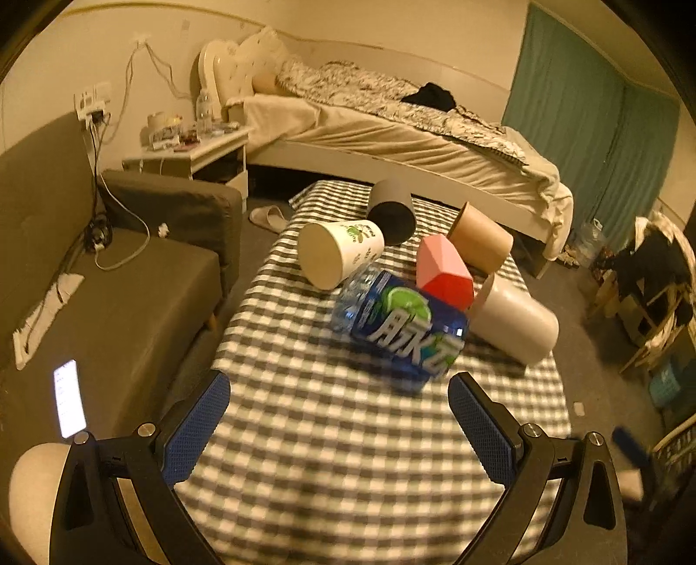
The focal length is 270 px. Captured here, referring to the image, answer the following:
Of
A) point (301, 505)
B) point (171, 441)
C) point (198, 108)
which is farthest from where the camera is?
point (198, 108)

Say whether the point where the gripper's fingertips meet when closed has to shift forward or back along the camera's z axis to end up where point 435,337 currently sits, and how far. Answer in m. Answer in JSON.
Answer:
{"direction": "forward", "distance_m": 0.063}

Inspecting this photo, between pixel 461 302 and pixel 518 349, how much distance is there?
0.084 m

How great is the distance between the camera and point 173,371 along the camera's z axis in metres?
0.522

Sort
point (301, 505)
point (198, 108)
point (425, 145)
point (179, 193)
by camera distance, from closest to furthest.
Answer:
point (301, 505) → point (179, 193) → point (198, 108) → point (425, 145)

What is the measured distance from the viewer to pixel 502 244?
0.316m

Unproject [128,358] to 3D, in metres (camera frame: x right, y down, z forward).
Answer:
(-0.399, 0.116, 0.386)

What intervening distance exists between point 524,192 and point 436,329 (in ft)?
4.410

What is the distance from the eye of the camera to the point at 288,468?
162mm

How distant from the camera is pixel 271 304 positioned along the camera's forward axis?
0.263 metres

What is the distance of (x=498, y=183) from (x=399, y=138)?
1.768 feet

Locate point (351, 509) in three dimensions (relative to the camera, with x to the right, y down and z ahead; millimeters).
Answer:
(9, 150, 146)

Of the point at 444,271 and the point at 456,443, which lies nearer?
the point at 456,443

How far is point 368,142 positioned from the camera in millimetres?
1075

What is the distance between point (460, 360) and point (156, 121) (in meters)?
1.191

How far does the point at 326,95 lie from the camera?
3.616 ft

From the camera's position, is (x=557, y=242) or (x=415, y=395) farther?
(x=557, y=242)

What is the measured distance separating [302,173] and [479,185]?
3.321 feet

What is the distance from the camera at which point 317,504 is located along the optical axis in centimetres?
14.6

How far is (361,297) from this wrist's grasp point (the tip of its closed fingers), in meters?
0.087

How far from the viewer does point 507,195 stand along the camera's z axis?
3.547 ft

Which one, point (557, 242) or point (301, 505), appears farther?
point (557, 242)

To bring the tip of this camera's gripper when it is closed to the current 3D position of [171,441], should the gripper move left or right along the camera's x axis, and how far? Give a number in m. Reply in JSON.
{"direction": "left", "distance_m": 0.049}

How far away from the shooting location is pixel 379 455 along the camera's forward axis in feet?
0.586

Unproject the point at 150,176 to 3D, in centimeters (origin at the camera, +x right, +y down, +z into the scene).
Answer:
(-56.1, -36.4, 59.2)

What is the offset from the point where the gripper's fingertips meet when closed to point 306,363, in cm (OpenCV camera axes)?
(-2.8, 2.2, 9.6)

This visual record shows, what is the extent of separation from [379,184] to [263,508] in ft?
1.371
